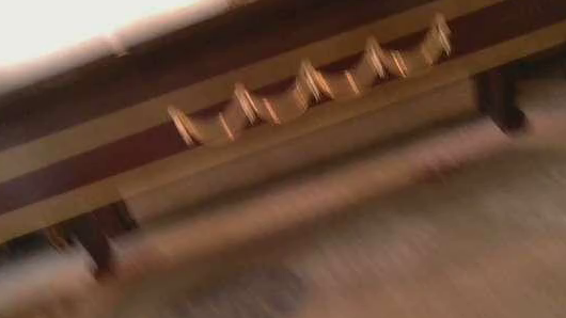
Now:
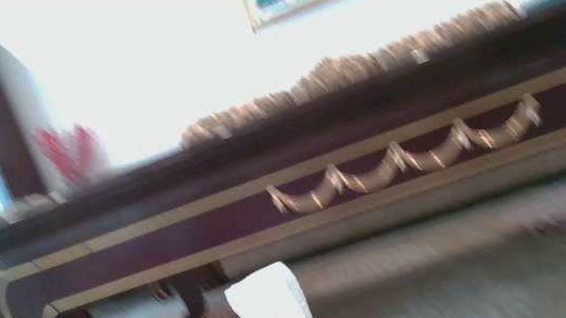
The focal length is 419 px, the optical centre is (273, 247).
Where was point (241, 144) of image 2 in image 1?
[135, 60]
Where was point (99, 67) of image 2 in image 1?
out of view
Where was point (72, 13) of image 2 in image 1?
out of view
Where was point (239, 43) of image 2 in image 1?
out of view
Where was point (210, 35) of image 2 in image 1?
out of view
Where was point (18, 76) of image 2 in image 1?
out of view
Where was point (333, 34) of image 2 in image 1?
out of view
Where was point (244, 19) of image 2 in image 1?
out of view
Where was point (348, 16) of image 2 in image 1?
out of view
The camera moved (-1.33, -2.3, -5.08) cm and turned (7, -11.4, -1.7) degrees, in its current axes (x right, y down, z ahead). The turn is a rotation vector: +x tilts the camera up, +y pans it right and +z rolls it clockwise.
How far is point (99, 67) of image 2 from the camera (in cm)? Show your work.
Match in image 1: out of view, so can't triangulate
Depth by eye ≈ 269.0 cm
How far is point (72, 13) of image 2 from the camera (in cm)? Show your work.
Match in image 1: out of view, so can't triangulate
Depth by eye ≈ 263.5 cm
